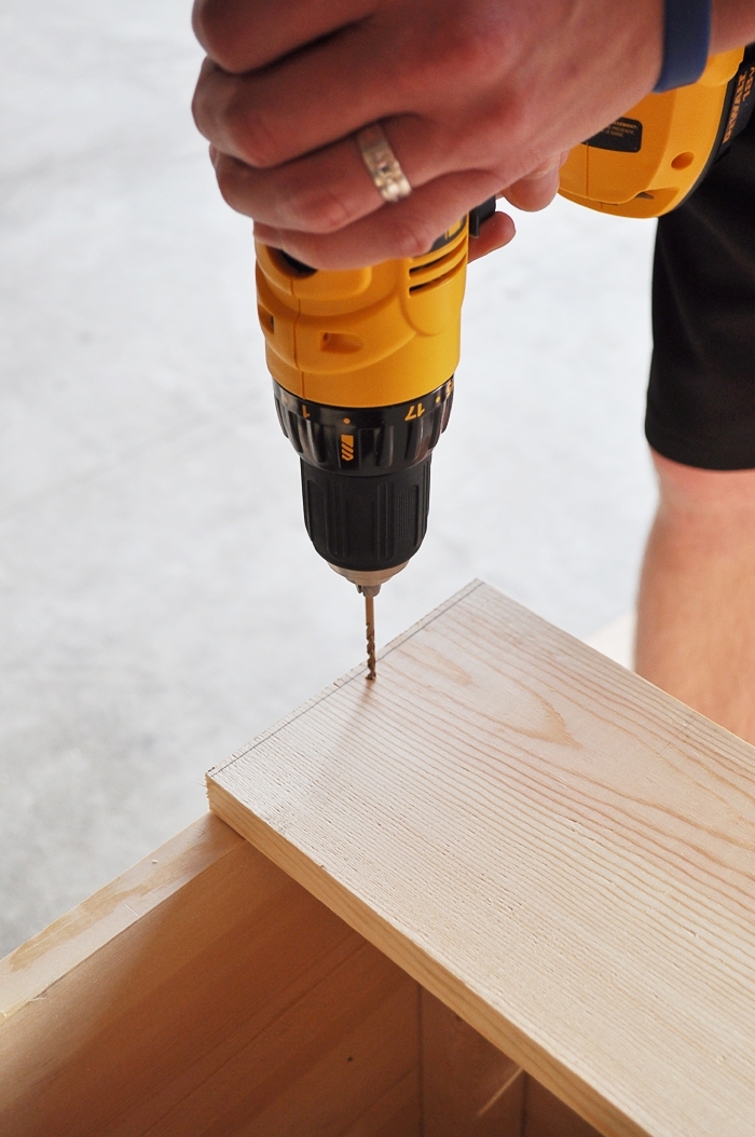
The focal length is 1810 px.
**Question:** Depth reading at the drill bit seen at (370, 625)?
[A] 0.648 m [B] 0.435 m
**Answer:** A

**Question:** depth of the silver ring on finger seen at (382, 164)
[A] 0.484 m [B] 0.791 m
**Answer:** A

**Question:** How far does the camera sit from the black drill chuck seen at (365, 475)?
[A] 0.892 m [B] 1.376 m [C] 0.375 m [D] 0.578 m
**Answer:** D

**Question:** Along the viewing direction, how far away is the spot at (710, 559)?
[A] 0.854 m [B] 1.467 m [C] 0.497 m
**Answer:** A

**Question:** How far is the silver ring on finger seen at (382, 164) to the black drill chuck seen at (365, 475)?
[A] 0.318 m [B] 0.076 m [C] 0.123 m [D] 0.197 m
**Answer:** C

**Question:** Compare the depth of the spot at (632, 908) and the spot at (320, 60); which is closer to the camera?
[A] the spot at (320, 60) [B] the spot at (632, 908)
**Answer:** A

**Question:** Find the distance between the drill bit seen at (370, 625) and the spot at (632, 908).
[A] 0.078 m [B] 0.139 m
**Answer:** B

